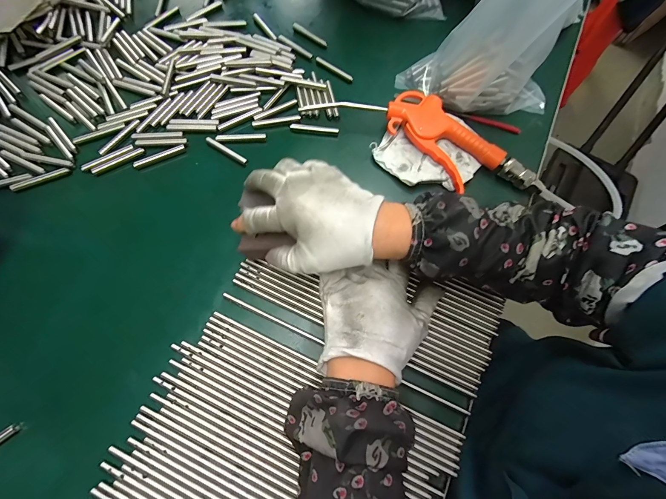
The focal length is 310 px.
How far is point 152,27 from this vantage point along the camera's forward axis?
0.414 metres

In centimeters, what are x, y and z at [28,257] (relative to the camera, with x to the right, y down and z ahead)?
(-32.2, 0.8, 32.5)

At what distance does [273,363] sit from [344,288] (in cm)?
9.6

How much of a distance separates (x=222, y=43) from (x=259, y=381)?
0.418 metres

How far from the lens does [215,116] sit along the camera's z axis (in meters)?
0.371

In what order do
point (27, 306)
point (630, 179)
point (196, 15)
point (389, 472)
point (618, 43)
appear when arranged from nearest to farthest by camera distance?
point (389, 472)
point (27, 306)
point (196, 15)
point (630, 179)
point (618, 43)

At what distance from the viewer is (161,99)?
1.235 ft

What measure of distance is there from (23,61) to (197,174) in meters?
0.292

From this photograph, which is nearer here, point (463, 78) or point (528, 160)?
point (463, 78)

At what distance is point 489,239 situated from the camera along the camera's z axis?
0.249 m

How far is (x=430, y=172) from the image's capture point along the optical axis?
0.342 metres

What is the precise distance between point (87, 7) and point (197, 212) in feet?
1.177

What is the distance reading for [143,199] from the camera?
33.8 centimetres

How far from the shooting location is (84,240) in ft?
1.081

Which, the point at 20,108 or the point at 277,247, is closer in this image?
the point at 277,247

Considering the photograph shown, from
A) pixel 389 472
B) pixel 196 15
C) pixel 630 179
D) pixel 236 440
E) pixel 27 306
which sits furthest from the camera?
pixel 630 179

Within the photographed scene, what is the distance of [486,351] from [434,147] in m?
0.218

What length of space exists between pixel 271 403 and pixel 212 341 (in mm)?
78

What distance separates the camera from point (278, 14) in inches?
17.39

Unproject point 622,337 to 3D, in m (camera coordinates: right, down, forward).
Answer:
(0.198, 0.061, 0.210)

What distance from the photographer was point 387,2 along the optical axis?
1.373ft

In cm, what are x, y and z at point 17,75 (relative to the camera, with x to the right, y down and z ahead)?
(-39.7, -21.8, 38.5)

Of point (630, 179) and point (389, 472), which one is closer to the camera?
point (389, 472)
